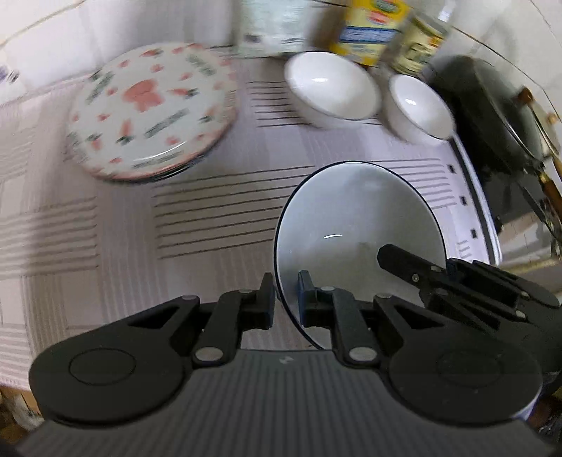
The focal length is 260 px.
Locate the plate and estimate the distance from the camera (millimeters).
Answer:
(354, 228), 188 millimeters

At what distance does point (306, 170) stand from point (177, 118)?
0.537 ft

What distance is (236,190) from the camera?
0.923 ft

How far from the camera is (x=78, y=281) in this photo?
0.212m

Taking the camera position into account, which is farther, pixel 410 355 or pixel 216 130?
pixel 216 130

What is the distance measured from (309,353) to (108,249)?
0.259 m

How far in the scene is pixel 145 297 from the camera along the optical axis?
0.751 feet

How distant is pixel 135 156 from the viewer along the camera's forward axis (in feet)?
0.791

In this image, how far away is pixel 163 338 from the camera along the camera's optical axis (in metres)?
0.064

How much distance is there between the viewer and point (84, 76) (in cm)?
27.4

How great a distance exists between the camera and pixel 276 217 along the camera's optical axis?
0.283 meters

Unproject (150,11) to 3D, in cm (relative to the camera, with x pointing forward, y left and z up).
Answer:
(23.7, 18.2, 28.1)

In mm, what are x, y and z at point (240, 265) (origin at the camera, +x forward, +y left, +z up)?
(260, 44, -48)

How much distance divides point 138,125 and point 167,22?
0.564 feet

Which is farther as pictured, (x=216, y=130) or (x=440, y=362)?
(x=216, y=130)

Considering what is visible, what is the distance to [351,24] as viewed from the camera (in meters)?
0.280

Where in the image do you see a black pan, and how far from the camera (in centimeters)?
(491,116), 34.0 centimeters

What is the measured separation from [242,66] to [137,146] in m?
0.197

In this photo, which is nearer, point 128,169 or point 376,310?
point 376,310
